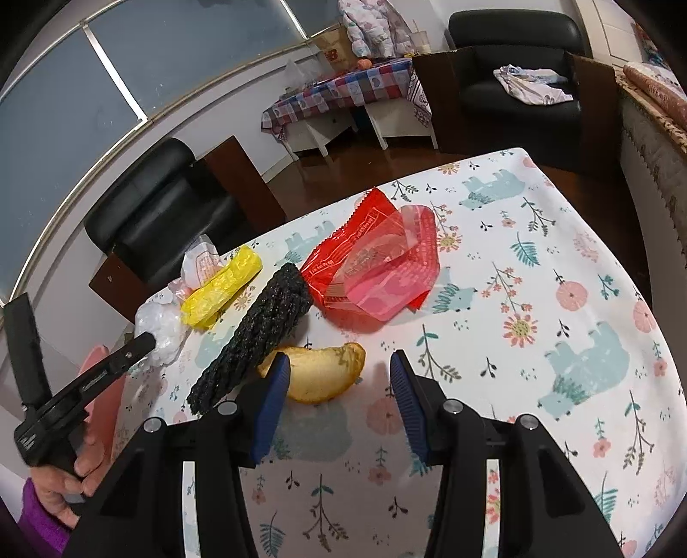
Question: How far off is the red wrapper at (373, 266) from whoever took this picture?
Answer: Around 16.6 cm.

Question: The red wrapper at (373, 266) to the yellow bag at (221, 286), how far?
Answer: Around 14.2 cm.

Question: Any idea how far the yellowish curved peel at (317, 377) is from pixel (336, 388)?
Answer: Around 1.2 cm.

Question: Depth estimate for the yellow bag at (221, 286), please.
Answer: Around 22.3 cm.

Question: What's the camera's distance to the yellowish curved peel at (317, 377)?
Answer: Around 14.1 cm.

